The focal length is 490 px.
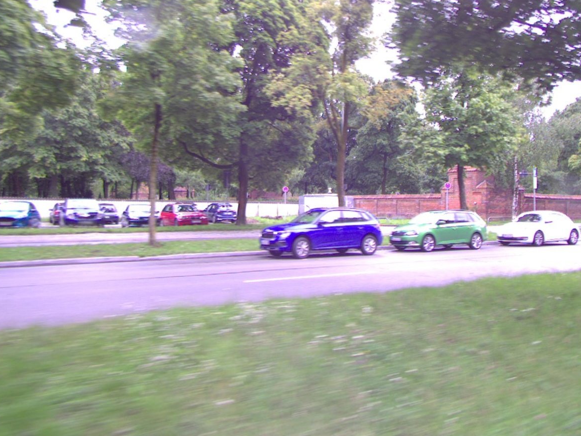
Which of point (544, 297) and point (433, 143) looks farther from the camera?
point (433, 143)

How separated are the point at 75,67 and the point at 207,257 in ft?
22.9

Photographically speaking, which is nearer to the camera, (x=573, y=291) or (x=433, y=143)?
(x=573, y=291)

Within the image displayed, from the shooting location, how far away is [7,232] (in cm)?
1885

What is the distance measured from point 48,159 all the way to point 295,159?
2691 centimetres

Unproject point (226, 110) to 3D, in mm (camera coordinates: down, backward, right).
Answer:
(-3388, -16121, -2076)

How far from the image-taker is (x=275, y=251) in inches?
618

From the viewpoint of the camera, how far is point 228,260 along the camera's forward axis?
508 inches

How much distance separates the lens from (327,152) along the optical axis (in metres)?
68.7

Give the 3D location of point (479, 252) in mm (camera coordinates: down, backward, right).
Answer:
(1023, -14892, 5811)

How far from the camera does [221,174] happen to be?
28832mm

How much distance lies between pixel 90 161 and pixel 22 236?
29902mm

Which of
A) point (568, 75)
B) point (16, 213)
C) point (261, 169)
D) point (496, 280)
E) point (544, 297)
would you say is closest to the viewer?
point (544, 297)

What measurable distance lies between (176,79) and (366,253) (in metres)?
9.31

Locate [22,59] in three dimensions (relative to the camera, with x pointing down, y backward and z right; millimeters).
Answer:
(-4238, -13819, -7433)

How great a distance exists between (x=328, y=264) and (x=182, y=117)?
28.4ft

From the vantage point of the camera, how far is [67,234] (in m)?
18.2

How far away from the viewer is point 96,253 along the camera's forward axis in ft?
47.1

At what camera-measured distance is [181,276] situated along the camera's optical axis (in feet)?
33.0

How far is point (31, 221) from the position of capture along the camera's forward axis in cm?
2102

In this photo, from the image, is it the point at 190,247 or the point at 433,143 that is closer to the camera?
the point at 190,247

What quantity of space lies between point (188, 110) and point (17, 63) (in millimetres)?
5715

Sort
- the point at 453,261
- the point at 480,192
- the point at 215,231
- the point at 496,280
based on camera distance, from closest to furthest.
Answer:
the point at 496,280 < the point at 453,261 < the point at 215,231 < the point at 480,192
